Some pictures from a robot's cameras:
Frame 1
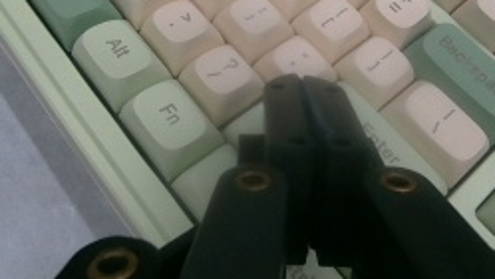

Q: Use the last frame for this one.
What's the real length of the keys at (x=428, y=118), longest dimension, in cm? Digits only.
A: 2.6
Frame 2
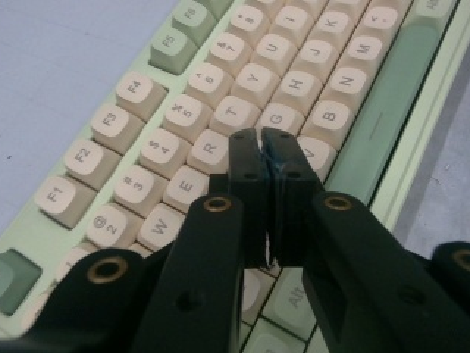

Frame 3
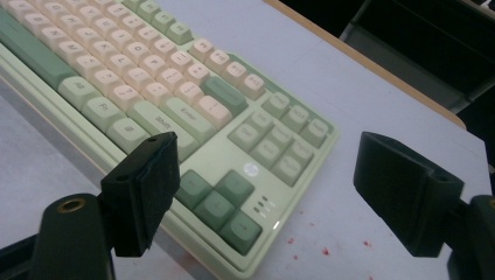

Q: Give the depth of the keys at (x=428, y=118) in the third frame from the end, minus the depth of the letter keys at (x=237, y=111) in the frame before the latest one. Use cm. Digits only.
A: -2.2
